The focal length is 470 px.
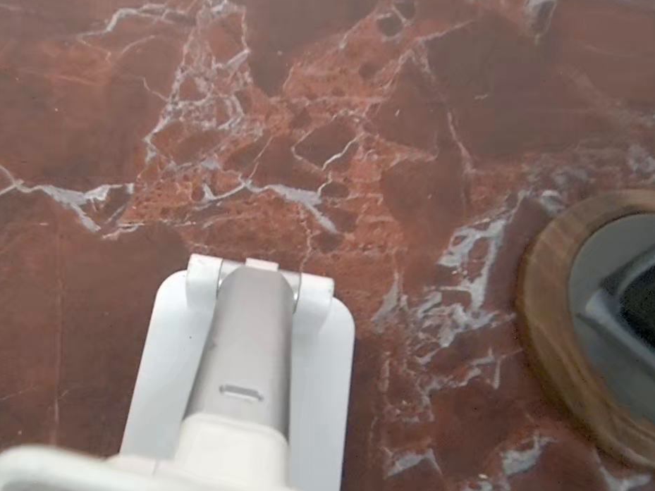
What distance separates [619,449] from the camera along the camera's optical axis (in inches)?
6.52

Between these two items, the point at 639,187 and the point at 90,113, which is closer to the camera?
the point at 90,113

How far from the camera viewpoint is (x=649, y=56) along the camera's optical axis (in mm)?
247

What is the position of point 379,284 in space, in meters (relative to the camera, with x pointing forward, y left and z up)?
(0.178, -0.016, -0.014)

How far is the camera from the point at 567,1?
25.5 cm

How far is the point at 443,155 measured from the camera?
207 millimetres

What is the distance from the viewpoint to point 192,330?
0.148 metres

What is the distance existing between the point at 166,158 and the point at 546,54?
0.164 meters

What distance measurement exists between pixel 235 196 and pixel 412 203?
0.066 metres

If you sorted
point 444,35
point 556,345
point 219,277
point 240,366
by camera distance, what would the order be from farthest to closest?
1. point 444,35
2. point 556,345
3. point 219,277
4. point 240,366

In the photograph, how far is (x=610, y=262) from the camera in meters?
0.188

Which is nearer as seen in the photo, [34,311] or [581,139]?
[34,311]

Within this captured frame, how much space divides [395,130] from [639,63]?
107mm

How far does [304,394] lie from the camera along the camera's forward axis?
145 mm

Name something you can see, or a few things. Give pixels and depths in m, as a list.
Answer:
- empty white stand (235, 396): 0.091 m
- wood-rimmed stand (574, 352): 0.172 m

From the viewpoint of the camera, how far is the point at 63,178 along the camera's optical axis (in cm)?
17.1

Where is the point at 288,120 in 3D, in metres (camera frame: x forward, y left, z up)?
(0.201, 0.018, 0.046)

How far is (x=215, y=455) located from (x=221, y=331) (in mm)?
39
